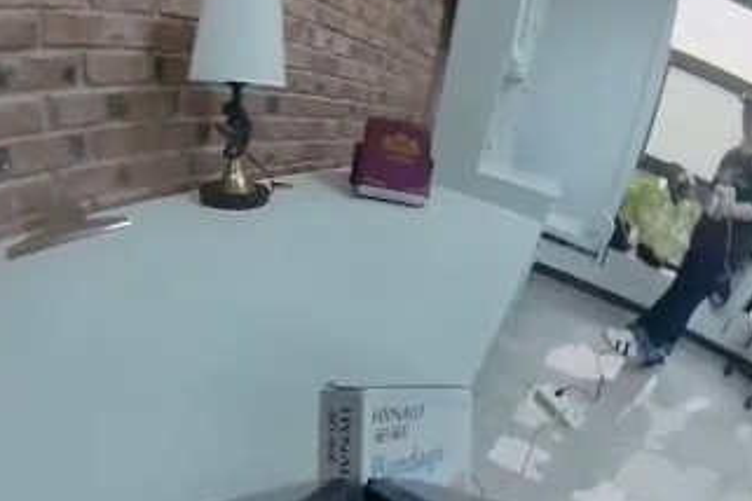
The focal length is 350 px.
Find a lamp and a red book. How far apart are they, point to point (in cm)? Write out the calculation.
Lamp: pixel (237, 47), depth ≈ 43.7 cm
Red book: pixel (392, 155), depth ≈ 76.0 cm
Gap in the image plane ≈ 26.1 cm
Depth gap = 76.0 - 43.7 = 32.3 cm
Straight-line distance = √(gap in the image plane² + depth gap²) = √(26.1² + 32.3²) = 41.5 cm
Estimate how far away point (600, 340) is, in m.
1.853
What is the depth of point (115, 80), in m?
0.436
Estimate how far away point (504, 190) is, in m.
1.380
